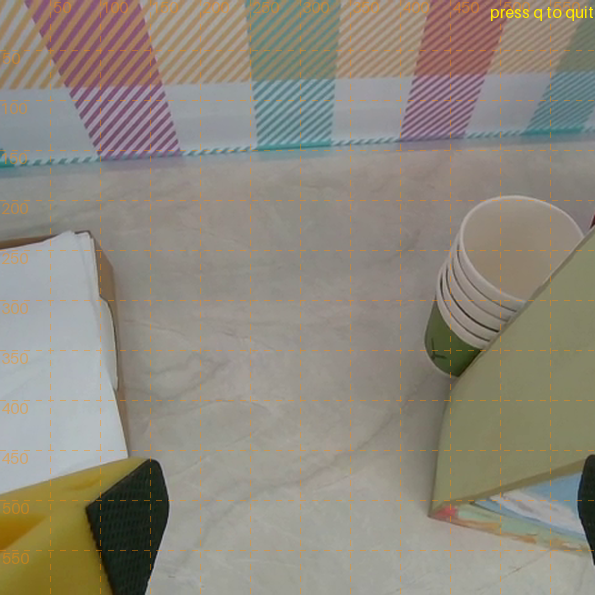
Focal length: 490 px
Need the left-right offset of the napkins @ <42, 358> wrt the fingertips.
238mm to the left

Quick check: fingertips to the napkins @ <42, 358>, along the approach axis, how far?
230mm

